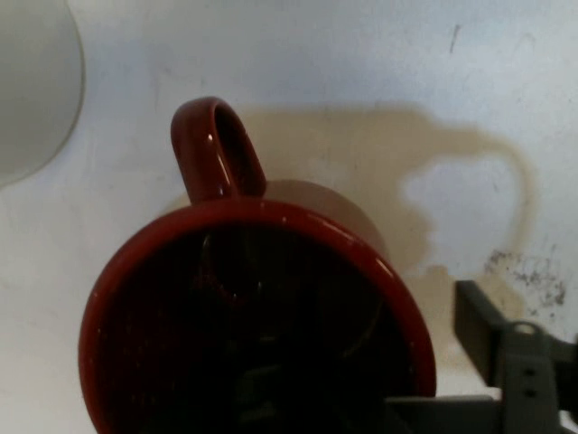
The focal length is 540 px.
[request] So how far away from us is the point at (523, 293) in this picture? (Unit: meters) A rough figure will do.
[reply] Estimated at 0.22m.
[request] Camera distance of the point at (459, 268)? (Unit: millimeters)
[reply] Depth: 225mm.
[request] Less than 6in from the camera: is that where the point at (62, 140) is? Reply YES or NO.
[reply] NO
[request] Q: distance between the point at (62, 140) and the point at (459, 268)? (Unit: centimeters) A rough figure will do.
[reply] That's roughly 18cm.
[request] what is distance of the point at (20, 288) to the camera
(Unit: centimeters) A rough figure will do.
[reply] 25cm.
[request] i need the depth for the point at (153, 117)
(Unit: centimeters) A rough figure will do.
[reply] Roughly 23cm.
